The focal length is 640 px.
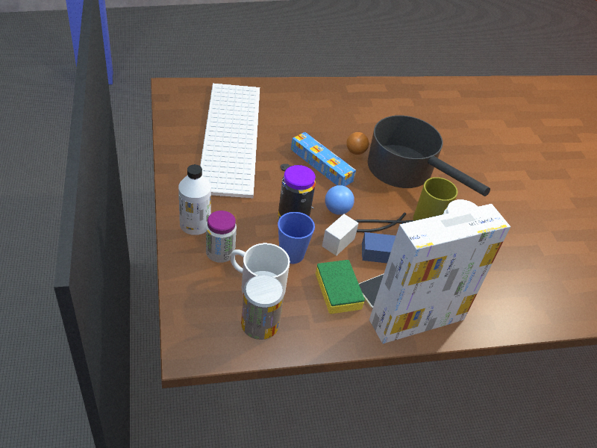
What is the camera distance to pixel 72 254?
0.94m

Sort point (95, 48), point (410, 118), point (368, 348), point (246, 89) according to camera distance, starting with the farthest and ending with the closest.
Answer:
point (246, 89), point (410, 118), point (95, 48), point (368, 348)

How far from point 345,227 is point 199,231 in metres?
0.32

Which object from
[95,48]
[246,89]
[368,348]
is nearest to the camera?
[368,348]

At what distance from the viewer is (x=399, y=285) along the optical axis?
3.683 feet

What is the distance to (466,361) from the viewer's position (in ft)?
7.17

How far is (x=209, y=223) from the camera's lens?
1270mm

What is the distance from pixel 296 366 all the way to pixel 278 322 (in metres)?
0.09

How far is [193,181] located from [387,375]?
3.696 feet

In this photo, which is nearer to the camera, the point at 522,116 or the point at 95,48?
the point at 95,48

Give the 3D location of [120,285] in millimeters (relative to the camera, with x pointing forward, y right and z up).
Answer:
(1821, -506, -175)

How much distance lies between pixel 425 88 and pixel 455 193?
22.36 inches

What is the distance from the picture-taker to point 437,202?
1399 millimetres

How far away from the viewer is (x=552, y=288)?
1387 millimetres

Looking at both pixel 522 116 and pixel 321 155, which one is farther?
pixel 522 116

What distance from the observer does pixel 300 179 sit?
133.1cm

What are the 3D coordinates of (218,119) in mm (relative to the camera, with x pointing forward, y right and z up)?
(1651, -207, 270)

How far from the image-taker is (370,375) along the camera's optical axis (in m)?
2.10

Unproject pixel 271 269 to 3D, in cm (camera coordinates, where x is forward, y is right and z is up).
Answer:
(132.1, -5.6, -9.5)

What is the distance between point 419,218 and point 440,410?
0.86 m

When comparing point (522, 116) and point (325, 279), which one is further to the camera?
point (522, 116)

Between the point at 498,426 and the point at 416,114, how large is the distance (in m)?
1.02

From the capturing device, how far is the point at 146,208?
8.271 ft
